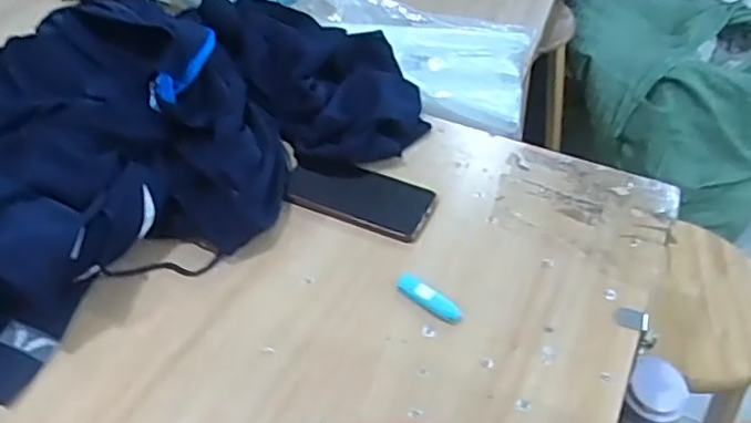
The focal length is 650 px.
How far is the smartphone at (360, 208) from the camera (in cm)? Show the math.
Edge pixels: (291, 174), (427, 221)
Actual size across the line of sight ~ 16.2 cm
Size in pixels = sqrt((427 - 291)**2 + (221 - 174)**2) = 144 px
Distance from the camera = focal length * actual size / size in pixels = 650 * 16.2 / 144 = 73.1 cm
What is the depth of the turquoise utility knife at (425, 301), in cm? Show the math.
Edge pixels: (398, 278), (461, 320)
Actual size across the line of sight ~ 7.3 cm
Size in pixels = sqrt((461 - 398)**2 + (320 - 278)**2) = 76 px
Distance from the camera = focal length * actual size / size in pixels = 650 * 7.3 / 76 = 62.4 cm
